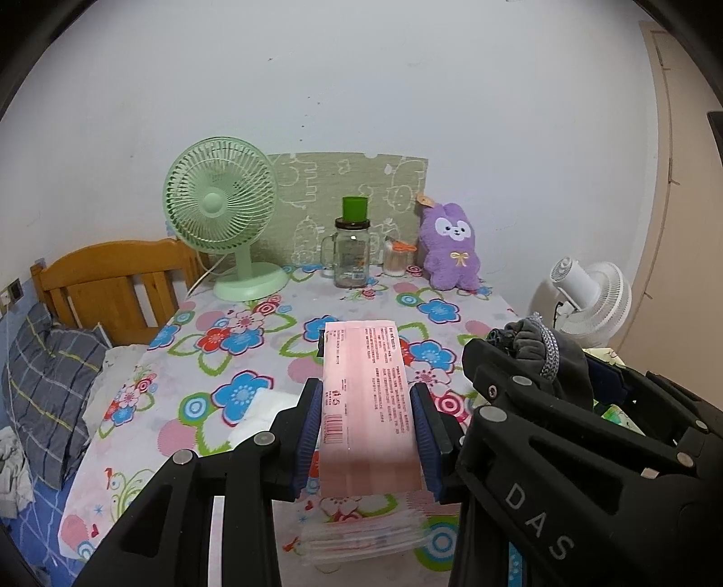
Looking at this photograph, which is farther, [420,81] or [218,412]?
[420,81]

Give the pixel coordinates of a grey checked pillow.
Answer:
(50, 384)

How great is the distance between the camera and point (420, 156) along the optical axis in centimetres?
58.4

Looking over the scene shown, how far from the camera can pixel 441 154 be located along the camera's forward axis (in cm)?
58.3

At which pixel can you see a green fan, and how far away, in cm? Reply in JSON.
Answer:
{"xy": [222, 208], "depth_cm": 38.9}

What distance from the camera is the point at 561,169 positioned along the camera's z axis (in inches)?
23.61

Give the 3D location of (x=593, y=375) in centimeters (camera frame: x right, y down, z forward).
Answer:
(11.4, 3.0, 10.2)

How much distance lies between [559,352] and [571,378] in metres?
0.014

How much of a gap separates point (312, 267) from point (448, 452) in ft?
2.133

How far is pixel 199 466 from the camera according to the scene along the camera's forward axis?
6.3cm

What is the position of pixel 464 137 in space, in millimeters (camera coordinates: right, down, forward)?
(249, -448, 560)

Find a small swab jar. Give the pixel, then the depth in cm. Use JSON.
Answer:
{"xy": [396, 260], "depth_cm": 63.4}

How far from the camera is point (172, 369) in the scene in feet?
1.131

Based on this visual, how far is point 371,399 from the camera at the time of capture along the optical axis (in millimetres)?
115

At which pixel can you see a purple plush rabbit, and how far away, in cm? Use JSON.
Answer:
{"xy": [452, 246], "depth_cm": 58.3}

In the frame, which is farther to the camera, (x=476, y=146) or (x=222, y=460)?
(x=476, y=146)

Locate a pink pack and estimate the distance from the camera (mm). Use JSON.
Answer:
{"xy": [368, 398], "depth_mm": 115}

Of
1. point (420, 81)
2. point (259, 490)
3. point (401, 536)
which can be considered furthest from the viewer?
point (420, 81)

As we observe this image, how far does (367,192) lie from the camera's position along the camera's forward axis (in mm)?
624

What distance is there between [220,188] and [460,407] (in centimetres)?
47.9

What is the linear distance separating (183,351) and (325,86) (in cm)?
62.5

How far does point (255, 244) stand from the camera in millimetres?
659

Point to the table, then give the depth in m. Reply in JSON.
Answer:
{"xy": [235, 361], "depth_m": 0.375}
